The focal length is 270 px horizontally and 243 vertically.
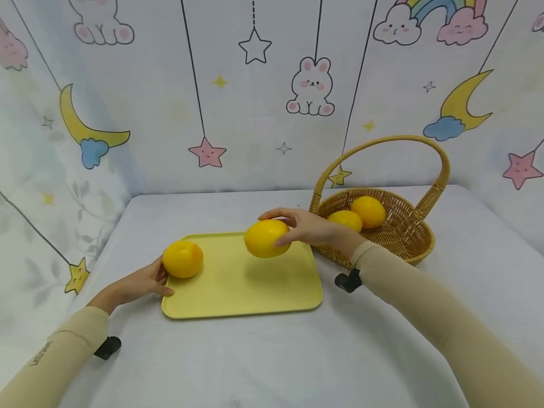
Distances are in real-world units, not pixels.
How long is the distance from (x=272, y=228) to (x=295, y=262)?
14.4cm

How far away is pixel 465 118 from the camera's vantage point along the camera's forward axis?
0.713 m

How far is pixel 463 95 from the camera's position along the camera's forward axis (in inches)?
26.14

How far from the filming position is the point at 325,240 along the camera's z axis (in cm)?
44.5

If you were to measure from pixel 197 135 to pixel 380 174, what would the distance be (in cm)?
55.8

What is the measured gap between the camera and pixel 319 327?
476mm

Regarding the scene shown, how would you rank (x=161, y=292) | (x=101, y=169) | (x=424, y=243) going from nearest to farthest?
1. (x=161, y=292)
2. (x=424, y=243)
3. (x=101, y=169)

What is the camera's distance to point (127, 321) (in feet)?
1.550

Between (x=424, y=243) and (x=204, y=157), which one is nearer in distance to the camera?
(x=424, y=243)

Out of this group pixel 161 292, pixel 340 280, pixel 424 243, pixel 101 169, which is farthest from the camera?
pixel 101 169

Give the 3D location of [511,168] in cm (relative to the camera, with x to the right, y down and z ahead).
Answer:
(61.3, -10.1, 69.4)

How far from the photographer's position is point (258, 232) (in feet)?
1.550

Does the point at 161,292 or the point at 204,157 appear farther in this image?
the point at 204,157

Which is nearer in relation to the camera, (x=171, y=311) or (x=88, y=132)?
(x=171, y=311)

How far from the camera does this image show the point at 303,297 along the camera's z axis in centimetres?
51.3

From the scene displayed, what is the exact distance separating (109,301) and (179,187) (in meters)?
0.427

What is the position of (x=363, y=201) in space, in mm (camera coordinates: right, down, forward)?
(221, -8, 649)

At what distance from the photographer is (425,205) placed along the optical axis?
0.579 m

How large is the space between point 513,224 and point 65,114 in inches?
42.78

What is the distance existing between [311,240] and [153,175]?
0.511m

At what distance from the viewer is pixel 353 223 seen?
60.3 centimetres

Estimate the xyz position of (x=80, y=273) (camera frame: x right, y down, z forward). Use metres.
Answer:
(-0.388, 0.158, 0.533)

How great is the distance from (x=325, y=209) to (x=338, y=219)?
59 millimetres
